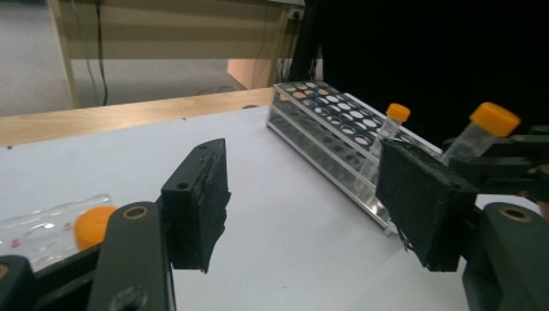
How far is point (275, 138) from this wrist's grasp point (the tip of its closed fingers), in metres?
0.323

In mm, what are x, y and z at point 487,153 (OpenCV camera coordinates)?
(140, -1, 183)

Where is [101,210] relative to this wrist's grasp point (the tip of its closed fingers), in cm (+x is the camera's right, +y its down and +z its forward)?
(-8.6, 2.2, 1.2)

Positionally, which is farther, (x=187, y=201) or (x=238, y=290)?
(x=238, y=290)

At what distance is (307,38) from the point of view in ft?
4.759

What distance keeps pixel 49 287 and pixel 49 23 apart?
131.32 inches

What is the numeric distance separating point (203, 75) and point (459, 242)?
2.322 metres

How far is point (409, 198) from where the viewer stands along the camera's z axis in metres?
0.085

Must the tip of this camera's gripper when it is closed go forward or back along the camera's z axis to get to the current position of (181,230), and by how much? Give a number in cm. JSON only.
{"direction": "back", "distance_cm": 3.8}

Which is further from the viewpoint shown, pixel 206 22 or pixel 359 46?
pixel 206 22

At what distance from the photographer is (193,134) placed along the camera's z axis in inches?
15.60

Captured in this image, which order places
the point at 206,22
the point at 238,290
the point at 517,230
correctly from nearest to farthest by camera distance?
the point at 517,230
the point at 238,290
the point at 206,22

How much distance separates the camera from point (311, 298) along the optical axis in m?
0.241

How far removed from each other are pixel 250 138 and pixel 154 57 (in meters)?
1.275

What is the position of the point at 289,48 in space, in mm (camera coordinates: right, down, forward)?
(98, -684, 1799)

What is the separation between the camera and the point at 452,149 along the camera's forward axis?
181 millimetres

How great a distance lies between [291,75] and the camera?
1.592 meters

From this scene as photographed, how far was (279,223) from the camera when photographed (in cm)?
30.0

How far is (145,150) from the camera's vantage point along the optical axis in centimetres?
34.6

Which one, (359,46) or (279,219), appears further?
(359,46)

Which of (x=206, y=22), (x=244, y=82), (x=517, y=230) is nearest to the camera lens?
(x=517, y=230)

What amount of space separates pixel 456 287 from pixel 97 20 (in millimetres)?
1503

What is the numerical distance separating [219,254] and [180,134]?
197 millimetres

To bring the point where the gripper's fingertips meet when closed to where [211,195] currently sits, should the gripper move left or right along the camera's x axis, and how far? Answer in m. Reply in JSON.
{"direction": "left", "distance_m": 0.028}

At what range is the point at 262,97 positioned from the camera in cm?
58.0

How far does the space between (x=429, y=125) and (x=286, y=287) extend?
1068 mm

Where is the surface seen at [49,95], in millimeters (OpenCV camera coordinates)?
(-1289, -346, 1602)
